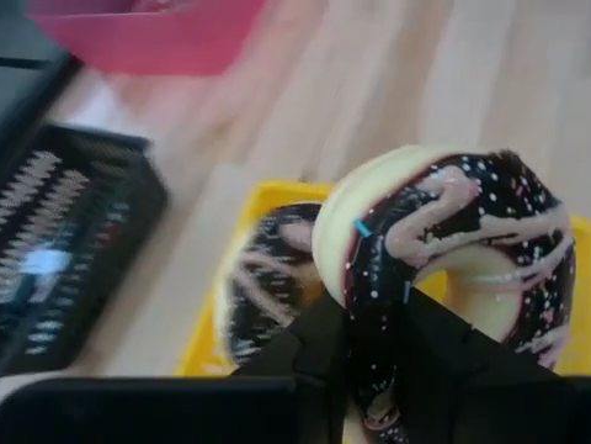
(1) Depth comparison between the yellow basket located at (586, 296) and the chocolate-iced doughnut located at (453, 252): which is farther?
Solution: yellow basket
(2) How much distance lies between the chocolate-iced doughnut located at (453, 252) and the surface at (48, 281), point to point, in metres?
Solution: 0.280
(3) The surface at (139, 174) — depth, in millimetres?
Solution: 258
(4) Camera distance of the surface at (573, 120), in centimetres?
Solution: 22.4
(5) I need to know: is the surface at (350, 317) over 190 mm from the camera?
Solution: no
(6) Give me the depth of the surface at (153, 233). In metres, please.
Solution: 0.291
